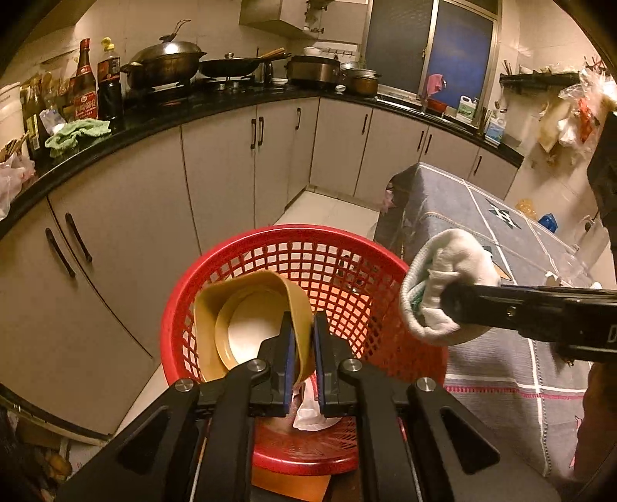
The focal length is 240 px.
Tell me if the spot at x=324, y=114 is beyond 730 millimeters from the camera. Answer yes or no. yes
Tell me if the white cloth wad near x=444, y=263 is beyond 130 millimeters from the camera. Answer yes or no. no
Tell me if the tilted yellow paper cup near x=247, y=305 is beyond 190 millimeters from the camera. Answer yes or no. no
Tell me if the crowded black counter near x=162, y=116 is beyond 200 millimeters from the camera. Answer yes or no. yes
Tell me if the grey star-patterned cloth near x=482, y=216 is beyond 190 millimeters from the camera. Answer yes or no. yes
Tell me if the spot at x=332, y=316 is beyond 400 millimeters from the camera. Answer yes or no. no
